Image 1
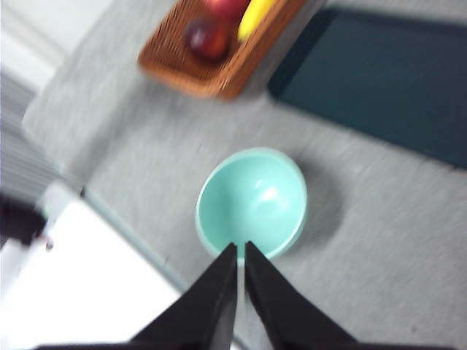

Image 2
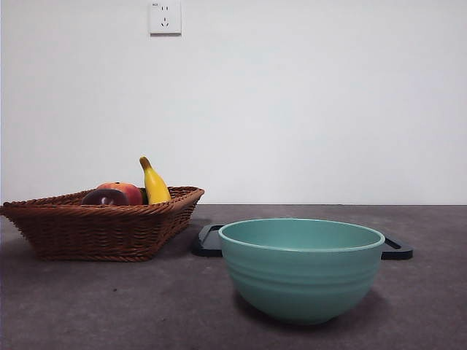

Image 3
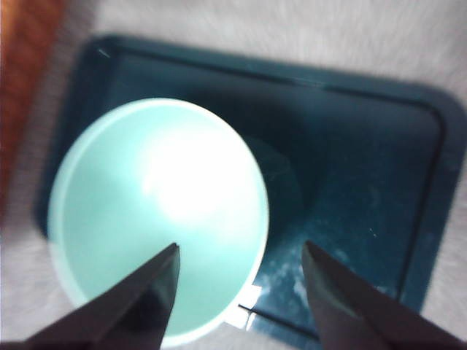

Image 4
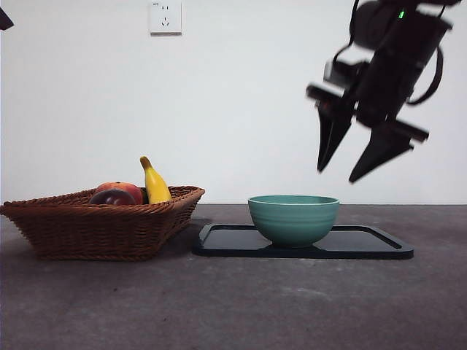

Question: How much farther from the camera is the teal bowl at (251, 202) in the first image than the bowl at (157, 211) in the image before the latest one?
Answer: 163 mm

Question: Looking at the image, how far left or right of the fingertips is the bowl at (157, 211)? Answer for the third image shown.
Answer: left 57 mm

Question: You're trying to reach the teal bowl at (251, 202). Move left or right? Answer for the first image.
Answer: right

